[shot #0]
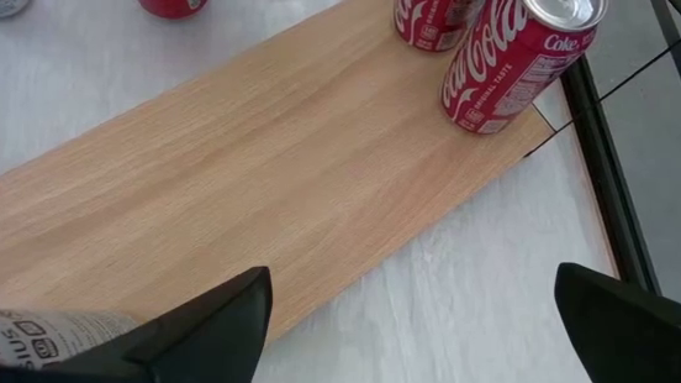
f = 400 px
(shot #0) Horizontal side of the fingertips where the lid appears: right
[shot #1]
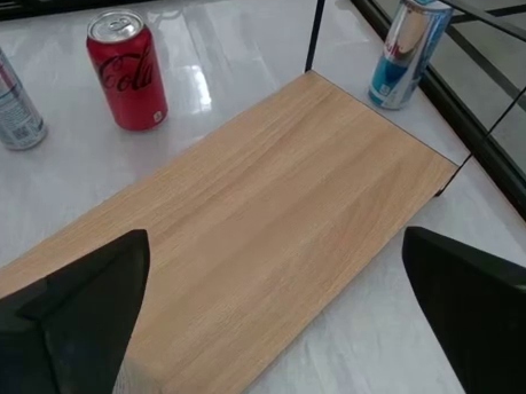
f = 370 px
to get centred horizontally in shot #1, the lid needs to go right.
